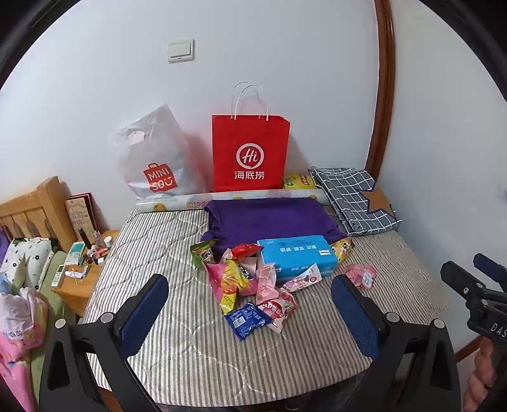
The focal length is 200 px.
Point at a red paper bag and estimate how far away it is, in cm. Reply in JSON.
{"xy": [250, 152], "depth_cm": 57.0}
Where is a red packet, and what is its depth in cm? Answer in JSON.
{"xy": [244, 250], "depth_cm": 36.0}
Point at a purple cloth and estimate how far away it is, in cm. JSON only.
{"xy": [269, 219], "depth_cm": 56.2}
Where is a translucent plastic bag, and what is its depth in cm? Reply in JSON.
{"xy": [152, 158], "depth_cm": 48.8}
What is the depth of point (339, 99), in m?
0.59
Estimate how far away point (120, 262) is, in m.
0.39
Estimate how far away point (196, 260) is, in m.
0.36
